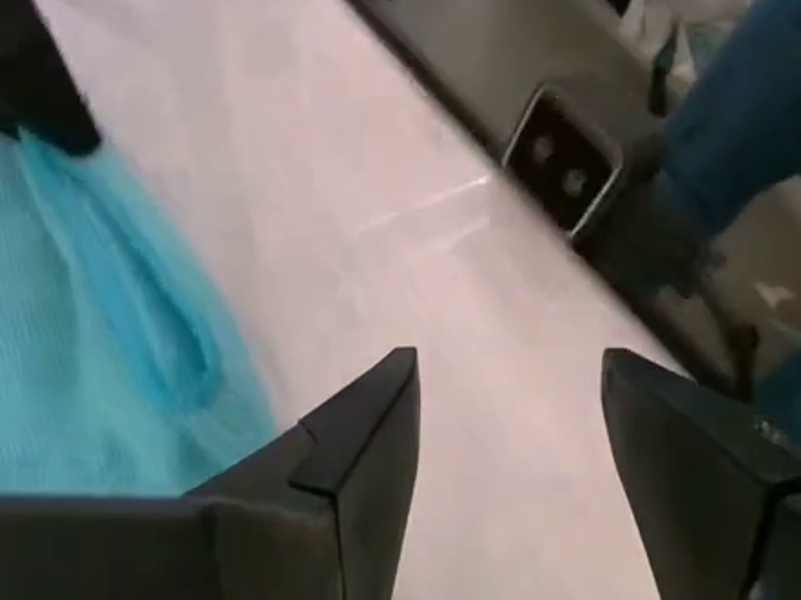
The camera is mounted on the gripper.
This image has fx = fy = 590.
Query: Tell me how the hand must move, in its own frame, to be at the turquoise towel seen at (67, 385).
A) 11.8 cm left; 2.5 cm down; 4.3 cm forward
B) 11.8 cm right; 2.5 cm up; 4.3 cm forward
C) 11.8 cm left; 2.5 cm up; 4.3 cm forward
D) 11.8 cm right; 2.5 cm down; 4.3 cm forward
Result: A)
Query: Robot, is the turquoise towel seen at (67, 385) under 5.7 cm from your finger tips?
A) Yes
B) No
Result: B)
